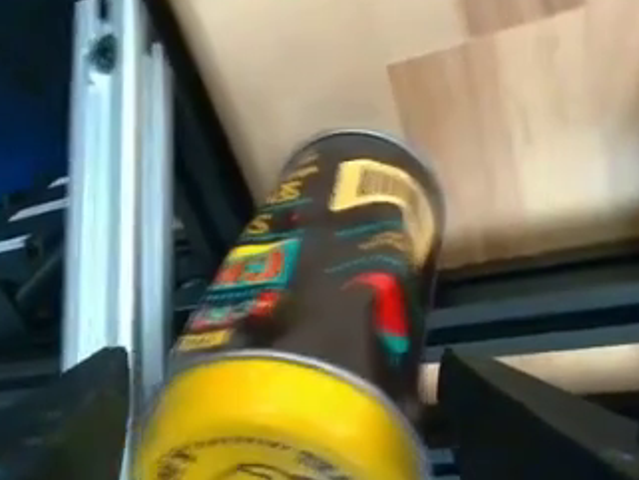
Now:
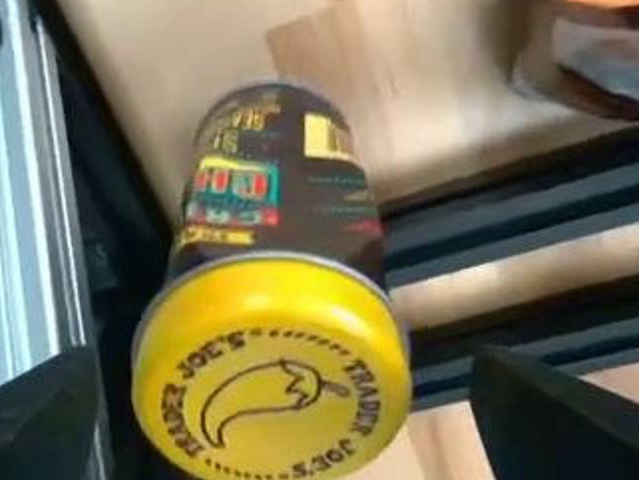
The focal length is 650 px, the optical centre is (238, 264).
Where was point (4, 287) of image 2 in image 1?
[87, 315]
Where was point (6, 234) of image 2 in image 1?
[96, 261]
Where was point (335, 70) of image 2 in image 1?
[463, 113]
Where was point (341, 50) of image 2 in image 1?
[472, 92]
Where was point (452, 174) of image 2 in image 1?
[591, 236]
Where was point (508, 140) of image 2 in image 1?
out of view
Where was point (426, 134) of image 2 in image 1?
[564, 190]
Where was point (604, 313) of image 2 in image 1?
out of view
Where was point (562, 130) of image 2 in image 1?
out of view
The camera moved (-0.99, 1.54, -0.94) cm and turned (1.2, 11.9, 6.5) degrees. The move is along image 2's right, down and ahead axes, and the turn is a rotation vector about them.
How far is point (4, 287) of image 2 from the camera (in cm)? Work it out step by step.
Same point in image 1: (87, 315)
Lens distortion: small
Corrected for the turn = (87, 315) rotated by (-1.2, -11.9, -6.5) degrees = (-57, 359)
Parallax in y = 359 - 287 = 72 px
Pixels from centre = 359 - 264 = 95 px
Depth = (focal length * move down - pixels from centre * move ahead) / parallax = (650 * 1.54 - 95 * (-0.94)) / 72 = (1001 - (-89.3)) / 72 = 1090.3 / 72 = 15.1 cm
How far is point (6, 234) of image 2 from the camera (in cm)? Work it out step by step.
Same point in image 1: (96, 261)
Lens distortion: small
Corrected for the turn = (96, 261) rotated by (-1.2, -11.9, -6.5) degrees = (-53, 300)
Parallax in y = 300 - 234 = 66 px
Pixels from centre = 300 - 264 = 36 px
Depth = (focal length * move down - pixels from centre * move ahead) / parallax = (650 * 1.54 - 36 * (-0.94)) / 66 = (1001 - (-33.84)) / 66 = 1034.84 / 66 = 15.7 cm
